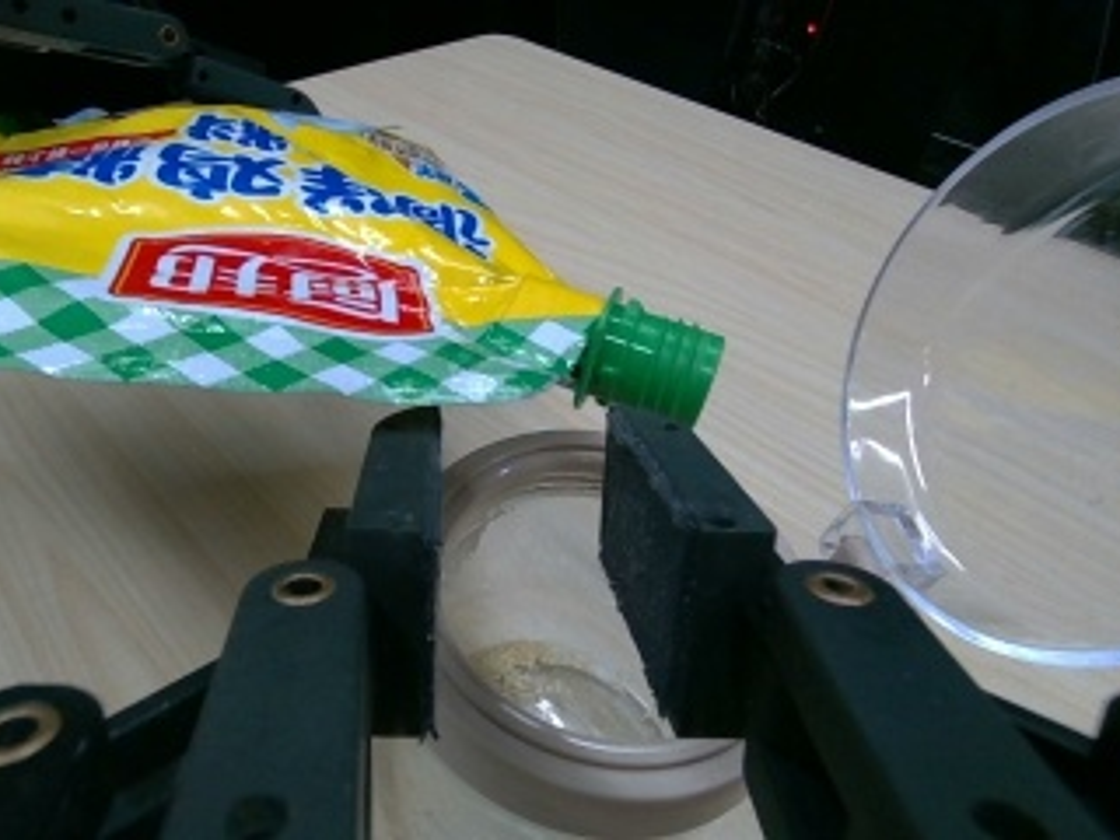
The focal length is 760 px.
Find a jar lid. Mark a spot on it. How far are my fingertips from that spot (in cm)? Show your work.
Where the fingertips would meet: pixel (517, 463), depth ~ 11.2 cm
Jar lid: pixel (1090, 169), depth ~ 11.6 cm
Ahead = object depth - fingertip depth = 11.6 - 11.2 = 0.4 cm
Right of the fingertips ~ 8.9 cm
Down from the fingertips ~ -4.5 cm
Total distance = sqrt(ahead**2 + right**2 + down**2) = sqrt(0.4**2 + 8.9**2 + (-4.5)**2) = 10.0 cm
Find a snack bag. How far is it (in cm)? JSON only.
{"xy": [239, 250], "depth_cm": 11.6}
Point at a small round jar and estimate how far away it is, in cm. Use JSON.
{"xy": [558, 743], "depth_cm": 11.8}
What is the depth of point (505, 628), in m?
0.216
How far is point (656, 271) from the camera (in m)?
0.399
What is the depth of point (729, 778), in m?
0.116
